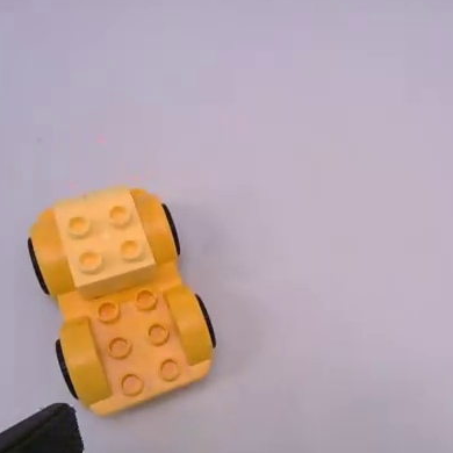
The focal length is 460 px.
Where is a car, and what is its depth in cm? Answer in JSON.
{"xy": [141, 349], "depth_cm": 18.9}
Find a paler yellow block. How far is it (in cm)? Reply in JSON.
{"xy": [105, 242], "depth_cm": 18.3}
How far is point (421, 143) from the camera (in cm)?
29.6
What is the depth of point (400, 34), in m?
0.331
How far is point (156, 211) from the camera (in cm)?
19.9
